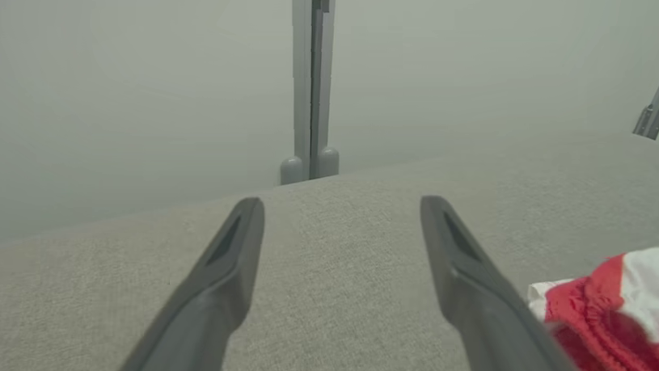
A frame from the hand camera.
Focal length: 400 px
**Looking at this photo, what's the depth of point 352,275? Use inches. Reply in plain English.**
The range from the camera to point 352,275 is 10.3 inches.

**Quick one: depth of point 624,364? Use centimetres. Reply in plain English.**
Looking through the camera, point 624,364 is about 17.3 centimetres away.

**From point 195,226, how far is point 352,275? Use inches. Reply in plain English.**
As the crow flies, point 195,226 to point 352,275 is 5.3 inches.

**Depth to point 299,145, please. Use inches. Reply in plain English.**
The depth of point 299,145 is 26.9 inches.

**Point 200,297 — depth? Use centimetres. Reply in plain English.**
From the viewpoint of this photo, point 200,297 is 7.4 centimetres away.

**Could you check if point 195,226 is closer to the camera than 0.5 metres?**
Yes.

